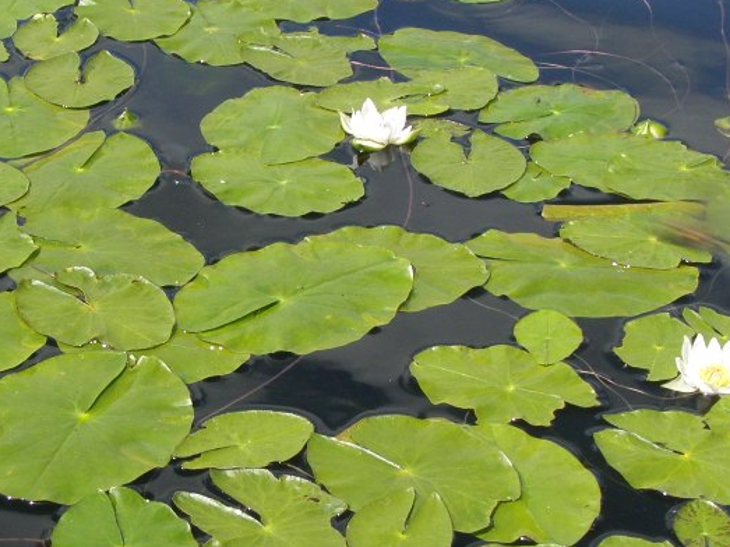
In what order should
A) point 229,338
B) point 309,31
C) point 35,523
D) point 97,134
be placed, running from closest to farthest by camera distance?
point 35,523 → point 229,338 → point 97,134 → point 309,31

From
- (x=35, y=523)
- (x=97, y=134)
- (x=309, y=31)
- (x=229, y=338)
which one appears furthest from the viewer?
(x=309, y=31)

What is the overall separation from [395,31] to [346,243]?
1435 mm

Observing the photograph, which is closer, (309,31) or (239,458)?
(239,458)

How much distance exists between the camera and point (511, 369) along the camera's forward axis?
292 cm

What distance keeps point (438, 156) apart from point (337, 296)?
0.84 m

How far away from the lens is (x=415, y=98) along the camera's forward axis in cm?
396

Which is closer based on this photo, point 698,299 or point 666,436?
point 666,436

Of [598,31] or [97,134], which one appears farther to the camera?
[598,31]

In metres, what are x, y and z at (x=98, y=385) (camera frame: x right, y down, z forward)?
(-0.62, 0.26, 2.66)

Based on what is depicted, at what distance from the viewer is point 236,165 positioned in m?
3.53

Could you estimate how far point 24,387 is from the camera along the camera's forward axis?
263 cm

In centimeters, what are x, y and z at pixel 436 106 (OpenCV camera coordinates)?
(22, -54, 392)

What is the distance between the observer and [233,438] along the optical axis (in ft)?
8.50

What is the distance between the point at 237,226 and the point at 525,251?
801 millimetres

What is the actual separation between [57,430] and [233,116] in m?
1.51

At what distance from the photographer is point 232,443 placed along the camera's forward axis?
258cm

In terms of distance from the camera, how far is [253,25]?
4.31 meters

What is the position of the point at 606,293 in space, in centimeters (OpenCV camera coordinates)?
(63, 6, 323)

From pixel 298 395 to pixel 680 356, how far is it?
965 mm

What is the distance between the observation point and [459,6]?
15.4 ft

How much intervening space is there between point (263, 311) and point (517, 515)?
0.84 meters

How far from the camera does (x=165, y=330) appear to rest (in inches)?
112
